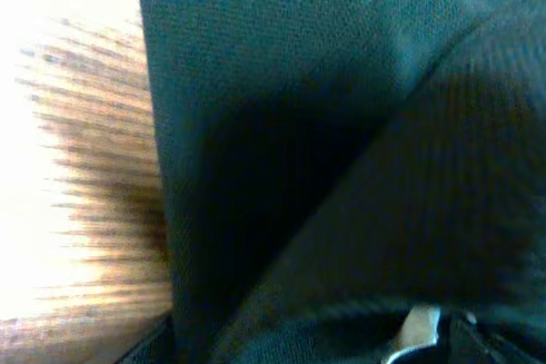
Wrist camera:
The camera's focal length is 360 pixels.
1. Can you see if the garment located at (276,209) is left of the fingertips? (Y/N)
Y
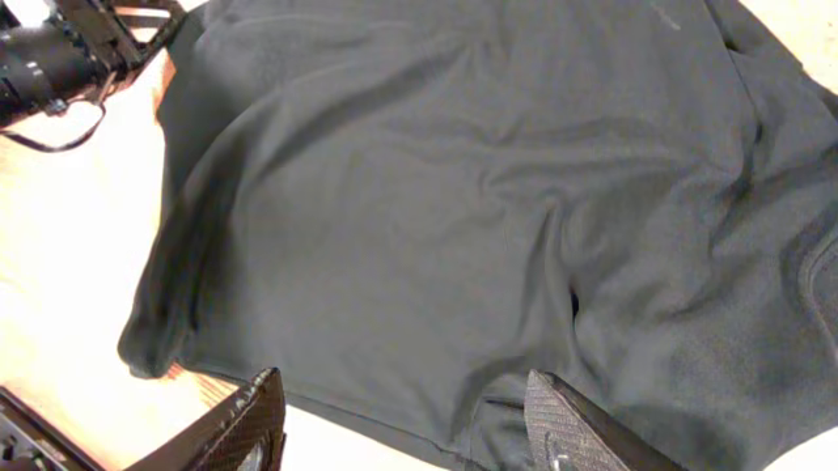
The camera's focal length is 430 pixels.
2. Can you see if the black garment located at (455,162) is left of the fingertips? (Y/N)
N
